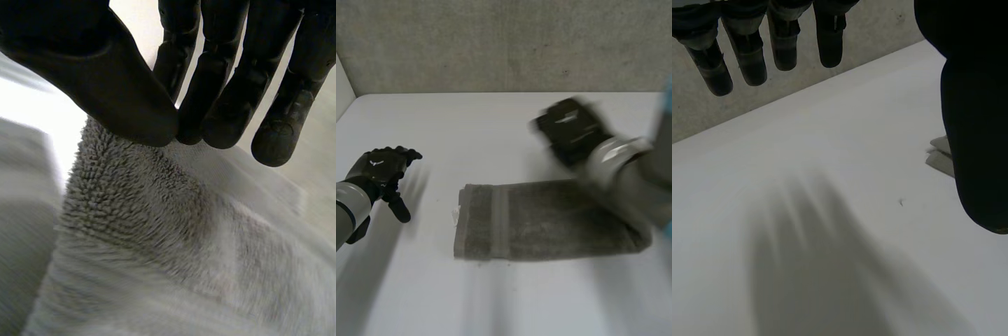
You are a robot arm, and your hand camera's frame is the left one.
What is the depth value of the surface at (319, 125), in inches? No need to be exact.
Approx. 23 in
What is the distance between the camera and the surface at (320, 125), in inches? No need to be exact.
Approx. 23 in
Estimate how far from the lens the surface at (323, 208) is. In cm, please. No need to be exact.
Approx. 55 cm
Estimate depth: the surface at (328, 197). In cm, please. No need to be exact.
Approx. 55 cm
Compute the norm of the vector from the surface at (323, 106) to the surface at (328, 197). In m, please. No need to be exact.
Approx. 0.20 m
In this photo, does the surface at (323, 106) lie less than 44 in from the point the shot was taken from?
Yep
